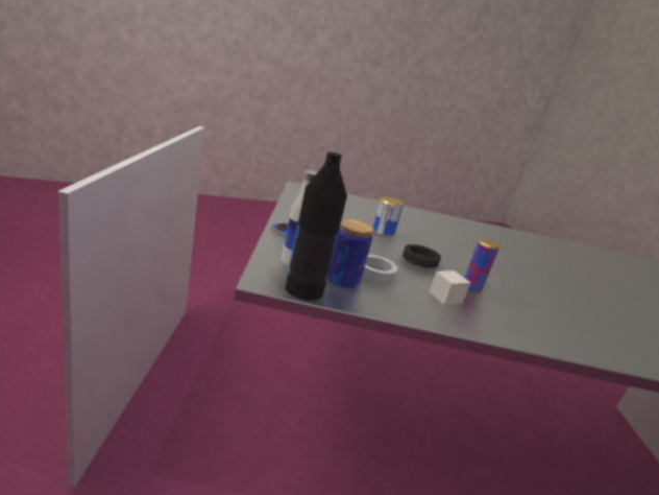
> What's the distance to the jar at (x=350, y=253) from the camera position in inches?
Maybe 39.7 in.
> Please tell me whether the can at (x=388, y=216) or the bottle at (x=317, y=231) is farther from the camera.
The can is further away.
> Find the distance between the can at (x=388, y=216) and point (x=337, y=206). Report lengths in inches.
It comes to 21.2 in.
